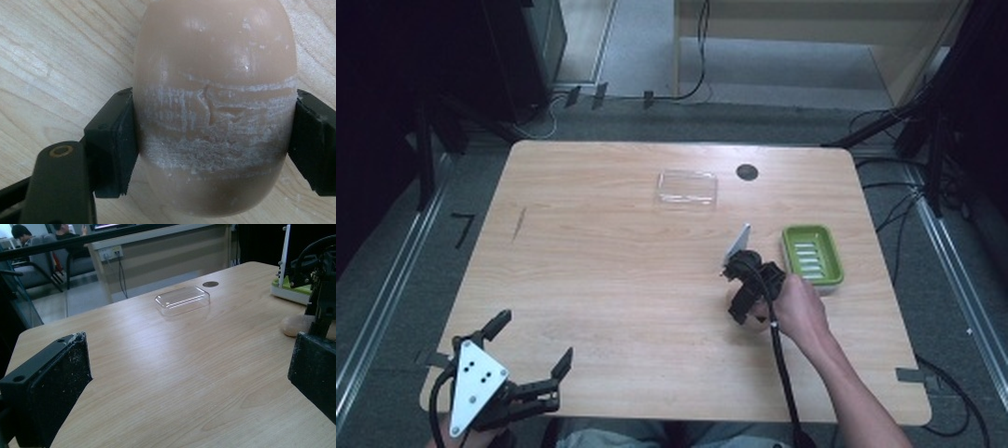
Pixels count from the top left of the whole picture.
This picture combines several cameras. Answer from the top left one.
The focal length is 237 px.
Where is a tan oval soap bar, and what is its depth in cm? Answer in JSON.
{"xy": [214, 92], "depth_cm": 6.5}
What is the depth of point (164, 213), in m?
0.120
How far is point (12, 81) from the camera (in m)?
0.098
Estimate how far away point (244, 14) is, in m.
0.063
